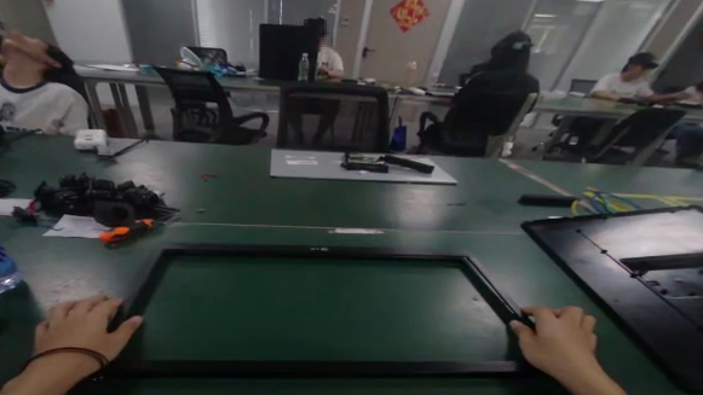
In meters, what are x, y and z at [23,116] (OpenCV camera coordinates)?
(-1.353, -0.436, 1.565)

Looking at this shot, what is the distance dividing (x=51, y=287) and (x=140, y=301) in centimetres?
14.1

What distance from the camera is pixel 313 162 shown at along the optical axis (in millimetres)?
1086

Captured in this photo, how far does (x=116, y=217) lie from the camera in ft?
1.877

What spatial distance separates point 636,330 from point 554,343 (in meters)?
0.189

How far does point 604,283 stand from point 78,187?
889 millimetres

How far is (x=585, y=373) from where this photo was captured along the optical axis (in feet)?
1.037

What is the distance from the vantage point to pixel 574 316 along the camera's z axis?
420 mm

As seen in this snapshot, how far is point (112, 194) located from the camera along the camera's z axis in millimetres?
656

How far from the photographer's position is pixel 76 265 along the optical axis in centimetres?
47.2

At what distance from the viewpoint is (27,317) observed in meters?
0.363

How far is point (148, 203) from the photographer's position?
2.151 ft

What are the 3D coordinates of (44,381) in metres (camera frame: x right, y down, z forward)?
(-0.229, 0.175, 0.216)

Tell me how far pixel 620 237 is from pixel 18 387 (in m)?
0.882

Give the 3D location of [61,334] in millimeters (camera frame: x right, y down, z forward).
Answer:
(-268, 161, 284)

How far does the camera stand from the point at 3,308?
1.175 feet
